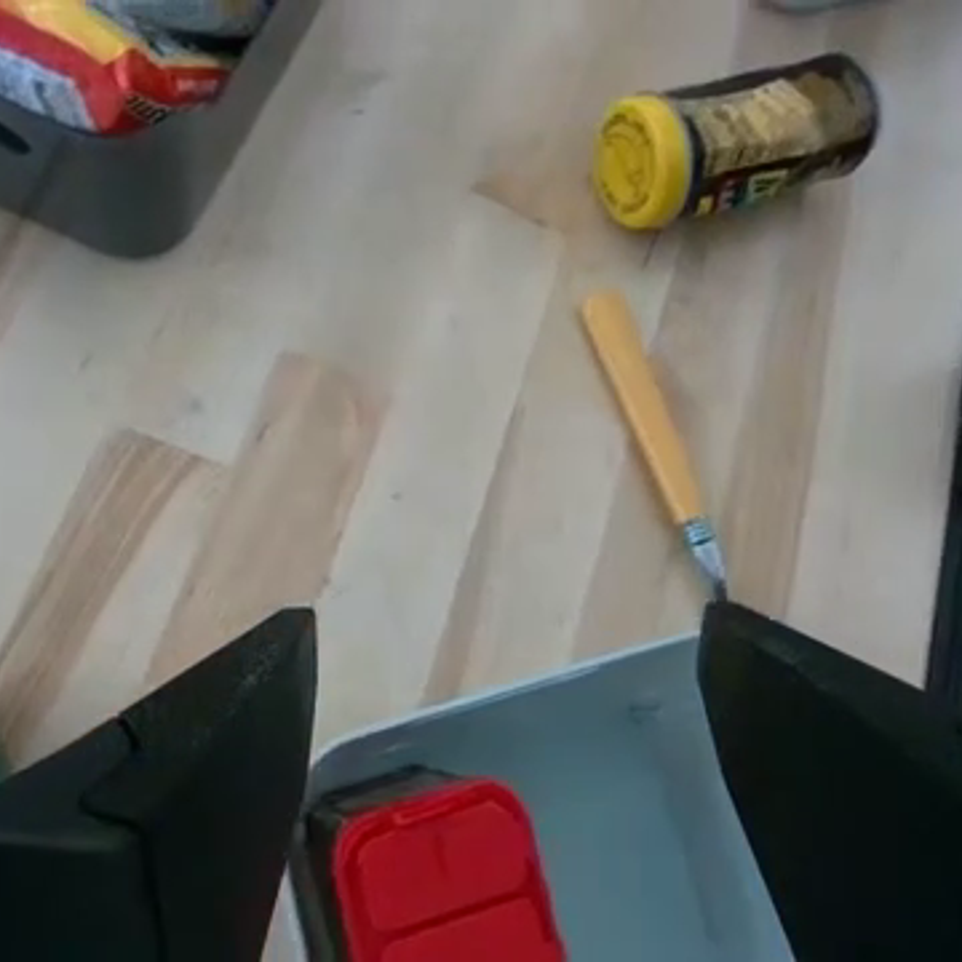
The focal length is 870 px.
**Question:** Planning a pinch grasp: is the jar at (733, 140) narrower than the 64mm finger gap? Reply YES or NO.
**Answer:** YES

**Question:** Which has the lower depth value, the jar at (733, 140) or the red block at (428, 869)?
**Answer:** the red block

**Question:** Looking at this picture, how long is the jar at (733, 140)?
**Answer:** about 116mm

